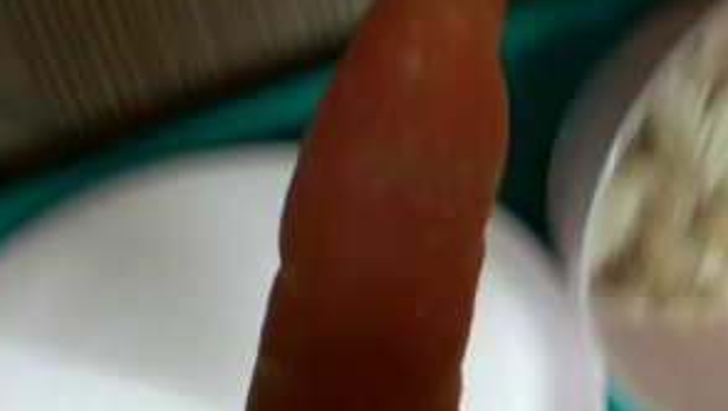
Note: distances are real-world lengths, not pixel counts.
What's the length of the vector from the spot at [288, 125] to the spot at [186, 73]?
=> About 2.7cm apart.
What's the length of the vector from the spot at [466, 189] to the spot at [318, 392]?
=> About 2.4cm apart.
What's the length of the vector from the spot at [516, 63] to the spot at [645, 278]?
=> About 6.6cm apart.
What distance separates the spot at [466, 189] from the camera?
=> Somewhere near 8.0cm.
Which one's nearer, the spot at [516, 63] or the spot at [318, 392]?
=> The spot at [318, 392] sits closer.
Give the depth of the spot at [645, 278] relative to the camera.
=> 21.1cm, roughly.
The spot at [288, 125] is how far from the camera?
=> 19.2cm, roughly.
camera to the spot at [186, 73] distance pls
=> Around 18.7cm.
